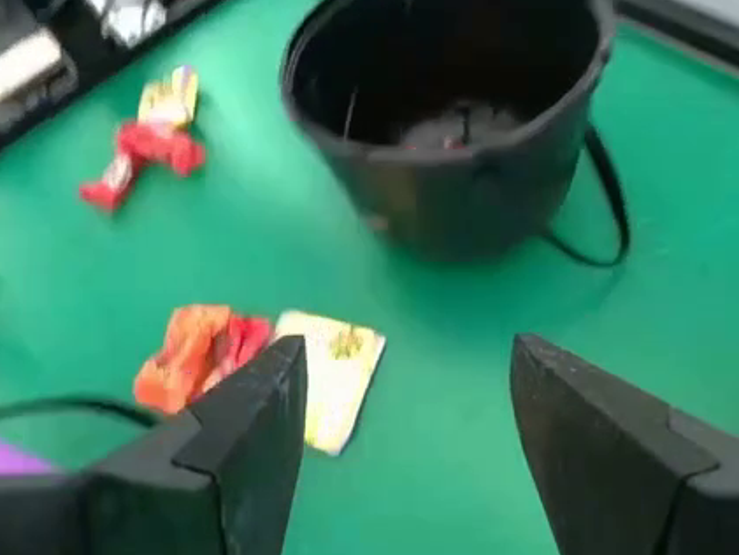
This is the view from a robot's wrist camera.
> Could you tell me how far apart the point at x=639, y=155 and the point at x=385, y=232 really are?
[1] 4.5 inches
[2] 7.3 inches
2
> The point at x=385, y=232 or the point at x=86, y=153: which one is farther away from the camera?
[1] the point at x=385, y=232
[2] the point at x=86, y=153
2
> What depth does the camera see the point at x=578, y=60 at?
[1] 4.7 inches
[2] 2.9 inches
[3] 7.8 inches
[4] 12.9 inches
4
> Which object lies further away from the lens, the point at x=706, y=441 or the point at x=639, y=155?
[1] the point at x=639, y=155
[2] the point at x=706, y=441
1
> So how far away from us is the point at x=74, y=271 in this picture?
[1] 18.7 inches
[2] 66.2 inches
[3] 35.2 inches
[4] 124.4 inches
1
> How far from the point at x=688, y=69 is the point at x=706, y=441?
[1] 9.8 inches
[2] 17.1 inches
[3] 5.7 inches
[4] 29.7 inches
2
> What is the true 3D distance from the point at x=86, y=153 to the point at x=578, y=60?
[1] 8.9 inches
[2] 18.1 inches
2
